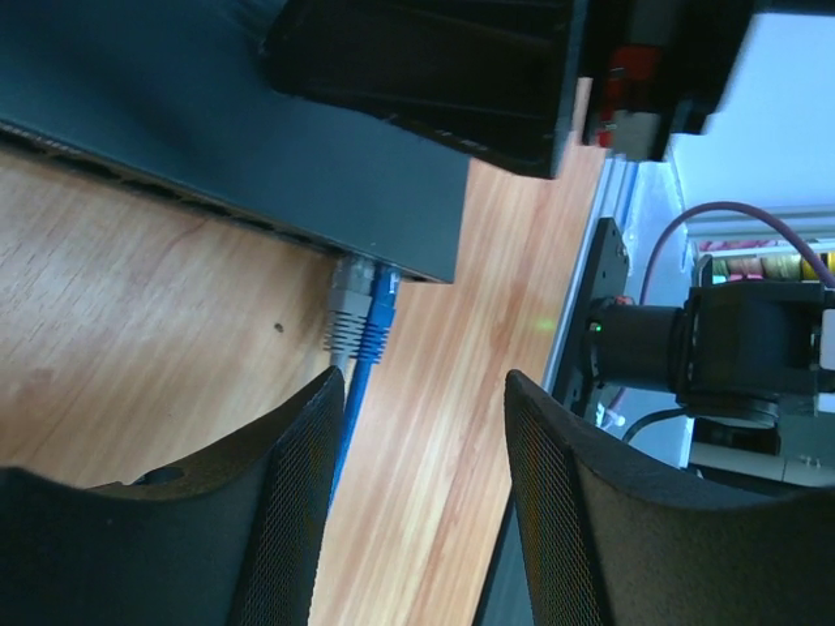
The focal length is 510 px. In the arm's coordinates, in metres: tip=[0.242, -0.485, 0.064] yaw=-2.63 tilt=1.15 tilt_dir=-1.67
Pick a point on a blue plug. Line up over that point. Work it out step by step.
Blue plug: at (381, 312)
Going straight down, the gripper lands at: (306, 371)
Error right in the picture ≈ 0.022 m
Error up in the picture ≈ 0.021 m
Picture right, in the arm's axes = (cos(yaw), sin(yaw)) = (cos(-2.63), sin(-2.63)) = (-0.872, -0.490)
Picture up, in the arm's axes = (-sin(yaw), cos(yaw)) = (0.490, -0.872)
Move = error right · picture right + error up · picture up = 0.022 · (-0.872, -0.490) + 0.021 · (0.490, -0.872) = (-0.009, -0.029) m
New position = tip + move = (0.242, -0.485) + (-0.009, -0.029) = (0.233, -0.514) m
Distance to move = √((-0.009)² + (-0.029)²) = 0.030 m
Lined up before moving (within 0.02 m)? 0.030 ≥ 0.02, so no
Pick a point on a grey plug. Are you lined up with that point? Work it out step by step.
Grey plug: at (349, 304)
Going straight down, the gripper lands at: (306, 371)
Error right in the picture ≈ 0.004 m
Error up in the picture ≈ 0.024 m
Picture right, in the arm's axes = (cos(yaw), sin(yaw)) = (cos(-2.63), sin(-2.63)) = (-0.872, -0.490)
Picture up, in the arm's axes = (-sin(yaw), cos(yaw)) = (0.490, -0.872)
Move = error right · picture right + error up · picture up = 0.004 · (-0.872, -0.490) + 0.024 · (0.490, -0.872) = (0.008, -0.023) m
New position = tip + move = (0.242, -0.485) + (0.008, -0.023) = (0.250, -0.508) m
Distance to move = √(0.008² + (-0.023)²) = 0.024 m
Lined up (within 0.02 m)? 0.024 ≥ 0.02, so no
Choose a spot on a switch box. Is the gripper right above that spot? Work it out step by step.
Switch box: at (235, 144)
Going straight down, the gripper lands at: (306, 371)
Error right in the picture ≈ -0.044 m
Error up in the picture ≈ 0.064 m
Picture right, in the arm's axes = (cos(yaw), sin(yaw)) = (cos(-2.63), sin(-2.63)) = (-0.872, -0.490)
Picture up, in the arm's axes = (-sin(yaw), cos(yaw)) = (0.490, -0.872)
Move = error right · picture right + error up · picture up = -0.044 · (-0.872, -0.490) + 0.064 · (0.490, -0.872) = (0.070, -0.034) m
New position = tip + move = (0.242, -0.485) + (0.070, -0.034) = (0.312, -0.519) m
Distance to move = √(0.070² + (-0.034)²) = 0.078 m
Lined up (within 0.02 m)? 0.078 ≥ 0.02, so no
